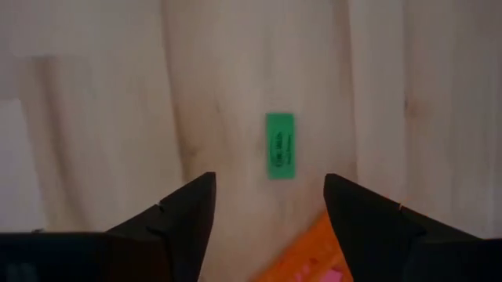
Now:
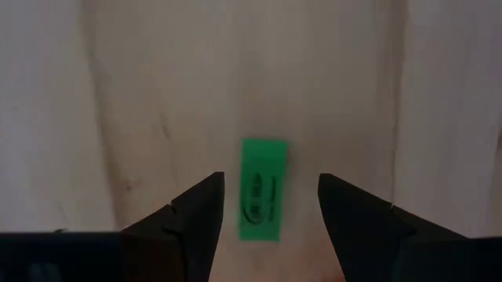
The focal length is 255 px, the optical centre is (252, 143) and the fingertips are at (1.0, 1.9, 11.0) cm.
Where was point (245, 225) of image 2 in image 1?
[272, 168]
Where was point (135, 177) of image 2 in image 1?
[199, 144]
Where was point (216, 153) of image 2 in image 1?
[251, 123]
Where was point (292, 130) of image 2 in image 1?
[295, 105]
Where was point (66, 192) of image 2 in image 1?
[146, 162]
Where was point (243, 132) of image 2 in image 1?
[266, 108]
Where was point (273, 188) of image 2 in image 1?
[288, 141]
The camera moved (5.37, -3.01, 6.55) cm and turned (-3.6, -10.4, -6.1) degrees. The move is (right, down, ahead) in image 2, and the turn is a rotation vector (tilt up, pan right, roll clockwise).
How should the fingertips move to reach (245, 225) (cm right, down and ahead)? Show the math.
Same point in image 1: (272, 168)
Lens distortion: small
Corrected for the turn = (272, 168) rotated by (3.6, 10.4, 6.1) degrees = (317, 157)
Shift in x = 317 - 245 = 72 px
Pixels from centre = 317 - 252 = 65 px
Depth = (focal length * move right - pixels from centre * move ahead) / shift = (255 * 5.37 - 65 * 6.55) / 72 = (1369.35 - 425.75) / 72 = 943.6 / 72 = 13.1 cm
Right of the camera = (x - centre x) * depth / focal length = (245 - 252) * 13.1 / 255 = -0.4 cm
Down from the camera = (y - centre y) * depth / focal length = (225 - 143) * 13.1 / 255 = 4.2 cm
Offset = (right, down, depth) - fingertips = (-0.4, 4.2, 13.1) - (1.0, 1.9, 11.0) = (-1.4, 2.3, 2.1) cm
Would the fingertips close on that exact spot? no
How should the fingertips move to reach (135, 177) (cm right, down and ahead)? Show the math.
Same point in image 1: (199, 144)
Lens distortion: small
Corrected for the turn = (199, 144) rotated by (3.6, 10.4, 6.1) degrees = (247, 125)
Shift in x = 247 - 135 = 112 px
Pixels from centre = 247 - 252 = -5 px
Depth = (focal length * move right - pixels from centre * move ahead) / shift = (255 * 5.37 - (-5) * 6.55) / 112 = (1369.35 - (-32.75)) / 112 = 1402.1 / 112 = 12.5 cm
Right of the camera = (x - centre x) * depth / focal length = (135 - 252) * 12.5 / 255 = -5.7 cm
Down from the camera = (y - centre y) * depth / focal length = (177 - 143) * 12.5 / 255 = 1.7 cm
Offset = (right, down, depth) - fingertips = (-5.7, 1.7, 12.5) - (1.0, 1.9, 11.0) = (-6.7, -0.2, 1.5) cm
Would the fingertips close on that exact spot? no
